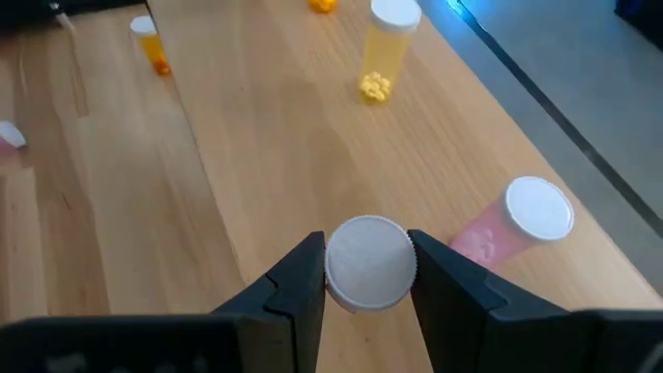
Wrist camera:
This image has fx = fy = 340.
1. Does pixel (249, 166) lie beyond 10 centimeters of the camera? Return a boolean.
True
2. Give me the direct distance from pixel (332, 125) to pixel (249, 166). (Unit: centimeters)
About 5.7 centimeters.
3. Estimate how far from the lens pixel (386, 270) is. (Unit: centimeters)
About 9.3 centimeters.
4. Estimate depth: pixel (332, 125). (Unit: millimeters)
About 210 millimeters.
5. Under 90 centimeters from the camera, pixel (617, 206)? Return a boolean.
False
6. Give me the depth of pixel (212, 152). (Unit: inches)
About 7.5 inches.
